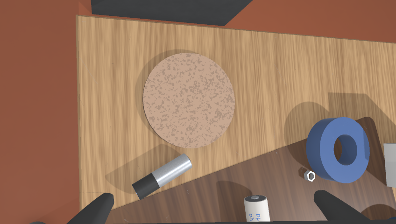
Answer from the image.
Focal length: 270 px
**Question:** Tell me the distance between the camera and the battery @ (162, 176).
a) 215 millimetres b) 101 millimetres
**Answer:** a) 215 millimetres

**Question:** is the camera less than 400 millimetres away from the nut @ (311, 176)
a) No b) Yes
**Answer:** b) Yes

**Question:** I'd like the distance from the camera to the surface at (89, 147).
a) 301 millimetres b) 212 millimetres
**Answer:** b) 212 millimetres

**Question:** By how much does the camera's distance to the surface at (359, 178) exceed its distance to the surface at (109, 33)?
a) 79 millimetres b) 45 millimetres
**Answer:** a) 79 millimetres

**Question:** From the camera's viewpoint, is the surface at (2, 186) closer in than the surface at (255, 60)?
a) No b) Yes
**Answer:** a) No

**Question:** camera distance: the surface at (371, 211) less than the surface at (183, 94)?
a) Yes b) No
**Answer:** b) No

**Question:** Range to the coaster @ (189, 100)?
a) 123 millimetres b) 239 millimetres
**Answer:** b) 239 millimetres

